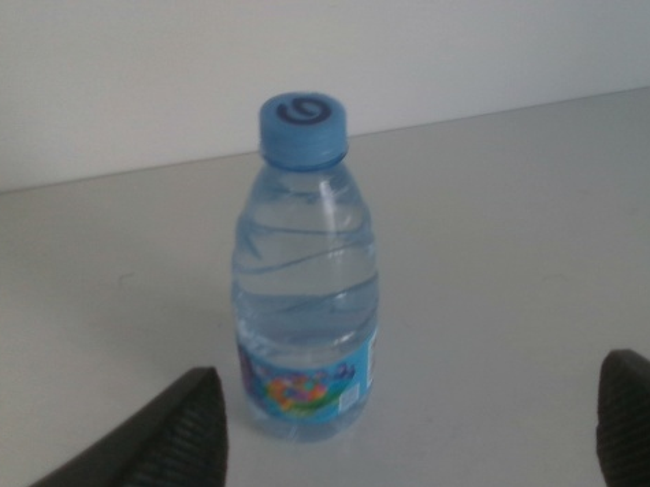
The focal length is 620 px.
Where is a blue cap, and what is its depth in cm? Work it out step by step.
Location: (303, 116)
Edge pixels: (260, 132), (345, 132)
Span in pixels = 345 - 260 = 85 px
Actual span ~ 3.0 cm
Depth = focal length * actual span / span in pixels = 620 * 3.0 / 85 = 21.9 cm
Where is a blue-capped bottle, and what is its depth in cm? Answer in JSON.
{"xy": [303, 260], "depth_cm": 24.1}
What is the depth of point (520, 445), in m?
0.309
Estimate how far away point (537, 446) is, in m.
0.309
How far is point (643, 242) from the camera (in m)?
0.456
